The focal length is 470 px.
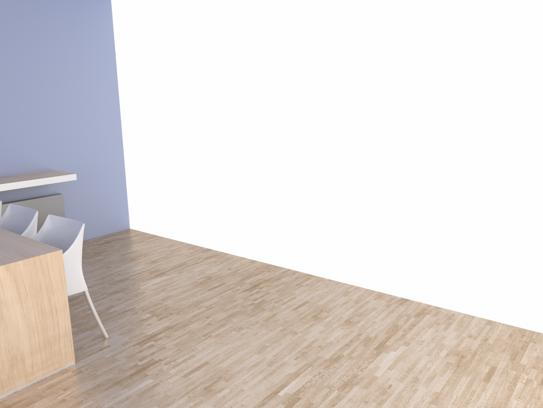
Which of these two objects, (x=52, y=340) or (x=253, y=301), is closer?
(x=52, y=340)

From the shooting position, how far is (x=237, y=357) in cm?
287

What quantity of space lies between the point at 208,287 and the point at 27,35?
10.0 feet

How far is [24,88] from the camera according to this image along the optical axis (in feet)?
15.2

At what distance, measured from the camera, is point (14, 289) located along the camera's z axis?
2.49 metres

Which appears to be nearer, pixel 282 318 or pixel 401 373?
pixel 401 373

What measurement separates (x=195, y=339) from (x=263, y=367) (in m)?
0.57

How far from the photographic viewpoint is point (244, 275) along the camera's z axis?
4199mm

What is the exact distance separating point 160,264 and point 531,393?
3205 mm

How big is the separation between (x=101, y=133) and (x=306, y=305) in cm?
324

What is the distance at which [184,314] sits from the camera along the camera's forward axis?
11.3 ft

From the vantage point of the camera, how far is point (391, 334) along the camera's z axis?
3123 millimetres

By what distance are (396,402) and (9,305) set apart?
2085mm

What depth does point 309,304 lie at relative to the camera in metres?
3.60

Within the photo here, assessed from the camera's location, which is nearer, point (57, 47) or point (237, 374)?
point (237, 374)

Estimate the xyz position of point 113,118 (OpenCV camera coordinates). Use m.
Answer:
(-1.83, -0.99, 5.46)

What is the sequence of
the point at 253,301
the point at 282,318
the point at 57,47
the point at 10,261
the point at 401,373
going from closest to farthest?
the point at 10,261 → the point at 401,373 → the point at 282,318 → the point at 253,301 → the point at 57,47

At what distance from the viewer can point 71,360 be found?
281 centimetres

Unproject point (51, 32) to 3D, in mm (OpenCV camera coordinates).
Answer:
(-2234, -1738, 4780)

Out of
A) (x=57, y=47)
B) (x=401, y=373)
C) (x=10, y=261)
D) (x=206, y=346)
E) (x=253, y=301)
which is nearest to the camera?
(x=10, y=261)

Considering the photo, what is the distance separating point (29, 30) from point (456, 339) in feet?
15.3

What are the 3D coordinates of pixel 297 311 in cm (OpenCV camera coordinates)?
(19, 79, 348)

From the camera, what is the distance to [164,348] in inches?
118
